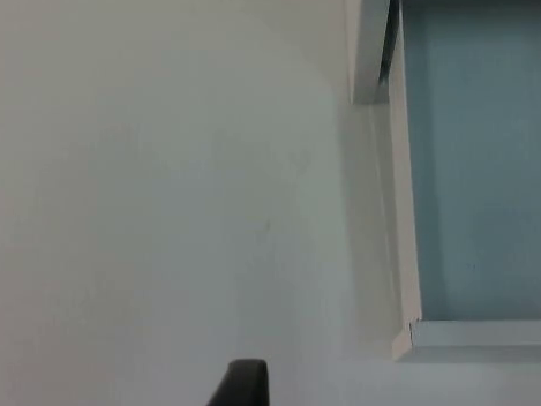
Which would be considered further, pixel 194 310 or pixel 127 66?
pixel 127 66

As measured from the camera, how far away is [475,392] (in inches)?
14.80

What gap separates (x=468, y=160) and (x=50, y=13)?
0.31 metres

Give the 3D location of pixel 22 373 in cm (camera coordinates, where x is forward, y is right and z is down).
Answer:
(39.7, -13.7, 9.4)

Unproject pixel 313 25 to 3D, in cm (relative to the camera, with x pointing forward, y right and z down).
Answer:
(49.4, 3.0, -12.3)

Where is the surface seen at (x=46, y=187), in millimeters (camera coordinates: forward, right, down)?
(450, -140, -10)

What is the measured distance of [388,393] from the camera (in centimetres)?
37.9

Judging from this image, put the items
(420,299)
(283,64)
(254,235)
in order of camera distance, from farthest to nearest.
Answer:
1. (283,64)
2. (254,235)
3. (420,299)

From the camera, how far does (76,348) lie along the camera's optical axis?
0.40 meters

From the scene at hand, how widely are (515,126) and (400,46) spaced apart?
9.9 centimetres

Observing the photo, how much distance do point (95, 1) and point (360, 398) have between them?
33.3 cm

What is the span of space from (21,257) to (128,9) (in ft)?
0.64

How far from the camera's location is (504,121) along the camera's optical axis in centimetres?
44.3

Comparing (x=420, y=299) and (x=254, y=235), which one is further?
(x=254, y=235)

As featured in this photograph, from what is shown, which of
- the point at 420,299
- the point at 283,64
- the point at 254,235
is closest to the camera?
the point at 420,299

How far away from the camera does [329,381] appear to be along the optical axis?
0.38 meters

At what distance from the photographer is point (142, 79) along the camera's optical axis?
48.3 cm

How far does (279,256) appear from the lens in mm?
418

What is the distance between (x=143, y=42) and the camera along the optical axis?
0.50m

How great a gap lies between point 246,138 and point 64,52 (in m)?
0.15

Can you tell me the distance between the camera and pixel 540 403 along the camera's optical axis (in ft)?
1.22

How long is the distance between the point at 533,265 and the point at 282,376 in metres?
0.16

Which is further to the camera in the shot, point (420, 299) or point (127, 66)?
point (127, 66)
